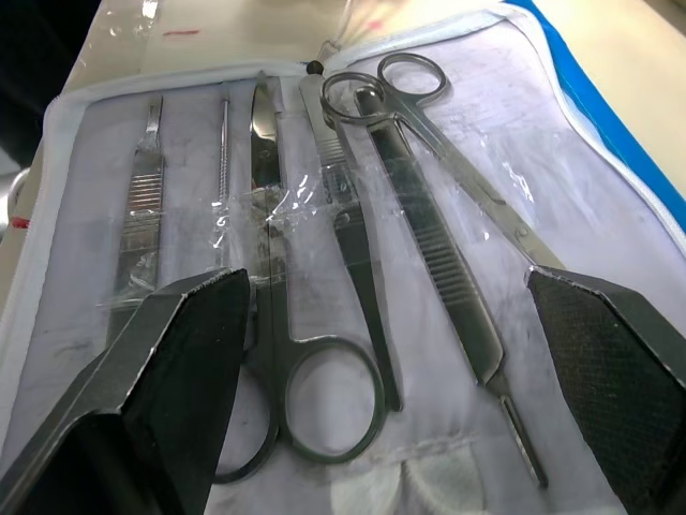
The camera is separated from the opened bright-blue pack at pixel (600, 119) by 4.8 in.
The spot at pixel (178, 128) is at a depth of 5.3 in.
Looking through the camera, the spot at pixel (259, 279) is about 4.0 in away.
In camera coordinates, the spot at pixel (291, 203) has a depth of 4.6 in.
The spot at pixel (115, 63) has a depth from the camera of 6.3 in.
Between the spot at pixel (122, 270) and the spot at pixel (435, 116), the nearer to the camera turns out to be the spot at pixel (122, 270).
A straight line from the spot at pixel (435, 116) to the opened bright-blue pack at pixel (600, 119) would be 1.9 in long.
